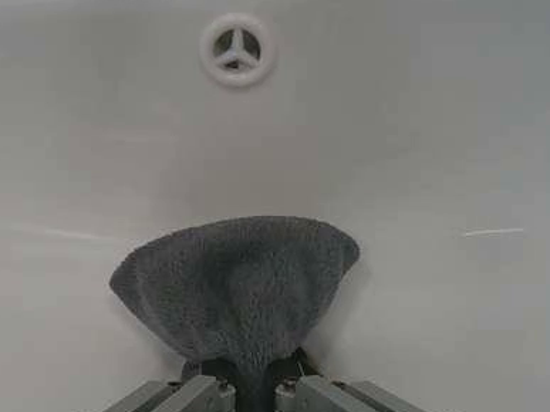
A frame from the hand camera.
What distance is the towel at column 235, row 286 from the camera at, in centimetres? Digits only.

18.6

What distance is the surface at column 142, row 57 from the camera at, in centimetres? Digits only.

23.0

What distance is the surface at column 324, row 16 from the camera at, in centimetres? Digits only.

22.1

